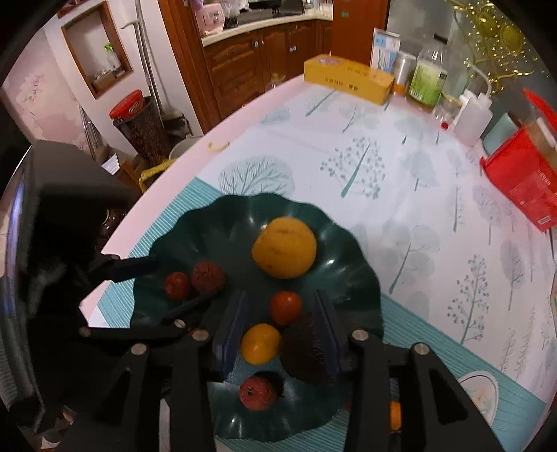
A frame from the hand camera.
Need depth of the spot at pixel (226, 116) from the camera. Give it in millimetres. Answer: About 1124 mm.
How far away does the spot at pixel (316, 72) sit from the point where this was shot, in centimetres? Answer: About 33.9 cm.
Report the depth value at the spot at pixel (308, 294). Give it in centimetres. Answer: About 19.1 cm.
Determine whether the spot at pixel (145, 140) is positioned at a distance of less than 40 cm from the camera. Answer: No.
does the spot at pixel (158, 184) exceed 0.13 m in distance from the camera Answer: Yes.
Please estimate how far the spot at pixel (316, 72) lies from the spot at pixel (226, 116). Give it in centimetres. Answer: About 97.0 cm.
